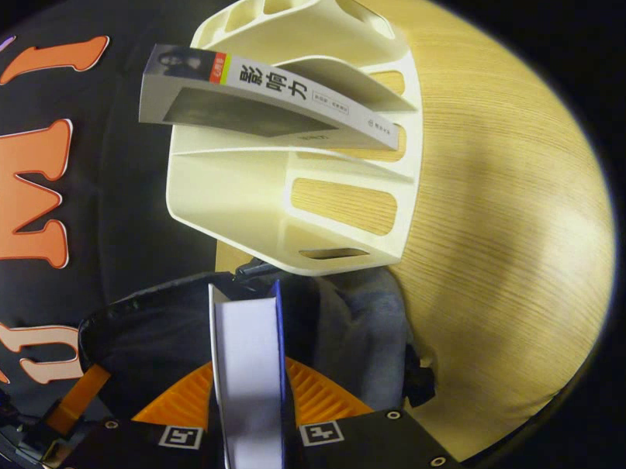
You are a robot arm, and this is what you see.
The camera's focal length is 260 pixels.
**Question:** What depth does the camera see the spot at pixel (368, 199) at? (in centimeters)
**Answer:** 26.8

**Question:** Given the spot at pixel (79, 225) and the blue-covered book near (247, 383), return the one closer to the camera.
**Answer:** blue-covered book near (247, 383)

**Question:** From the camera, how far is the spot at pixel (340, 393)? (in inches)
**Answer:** 3.7

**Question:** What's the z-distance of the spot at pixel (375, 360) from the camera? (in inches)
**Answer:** 7.2

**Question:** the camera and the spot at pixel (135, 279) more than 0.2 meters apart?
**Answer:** yes

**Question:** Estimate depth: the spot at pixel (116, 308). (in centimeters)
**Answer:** 16.8

